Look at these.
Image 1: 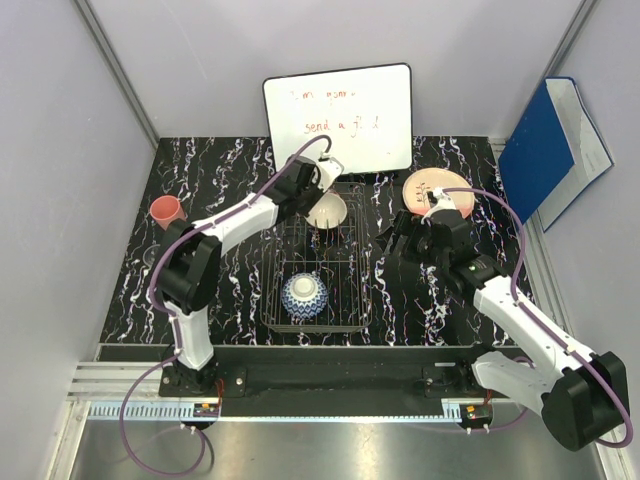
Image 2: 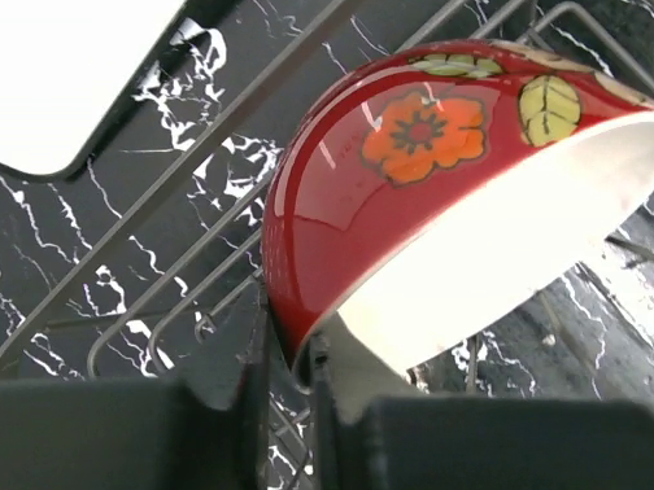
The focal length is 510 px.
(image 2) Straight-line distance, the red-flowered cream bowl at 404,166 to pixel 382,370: 4.3 cm.
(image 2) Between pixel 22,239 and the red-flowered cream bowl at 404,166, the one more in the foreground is the red-flowered cream bowl at 404,166.
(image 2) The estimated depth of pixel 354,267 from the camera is 10.5 cm.
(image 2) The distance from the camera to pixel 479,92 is 10.9 cm.
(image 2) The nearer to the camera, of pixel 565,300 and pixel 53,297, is pixel 565,300.
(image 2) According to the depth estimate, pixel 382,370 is 8.7 cm from the camera.
